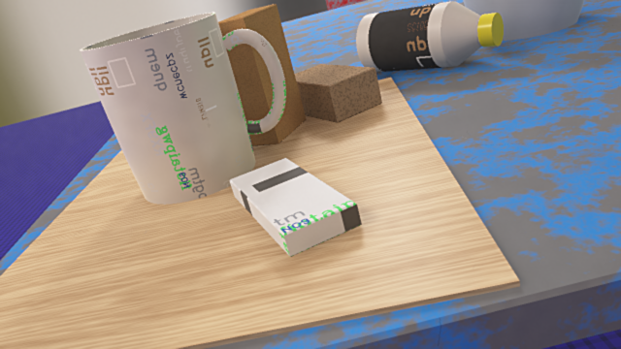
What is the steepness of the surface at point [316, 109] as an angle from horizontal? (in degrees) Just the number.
90
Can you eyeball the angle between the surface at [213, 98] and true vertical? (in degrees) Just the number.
1
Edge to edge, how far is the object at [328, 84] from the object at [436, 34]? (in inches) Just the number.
2.2
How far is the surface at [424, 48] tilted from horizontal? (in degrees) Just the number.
82
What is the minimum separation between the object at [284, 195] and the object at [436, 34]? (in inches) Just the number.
8.9
